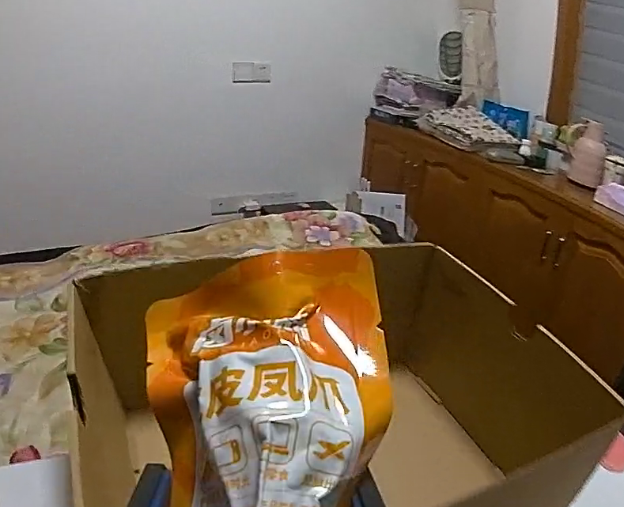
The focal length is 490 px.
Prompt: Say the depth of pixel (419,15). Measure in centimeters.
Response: 219.3 cm

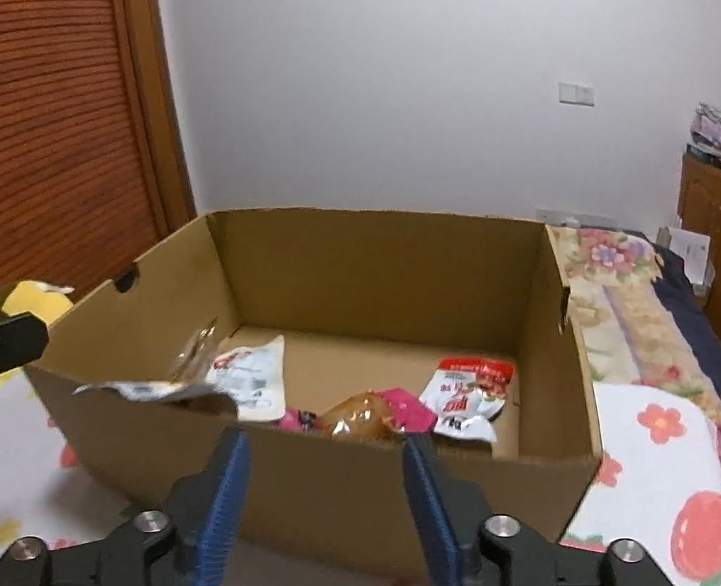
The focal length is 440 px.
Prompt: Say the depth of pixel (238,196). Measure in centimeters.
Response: 224.0 cm

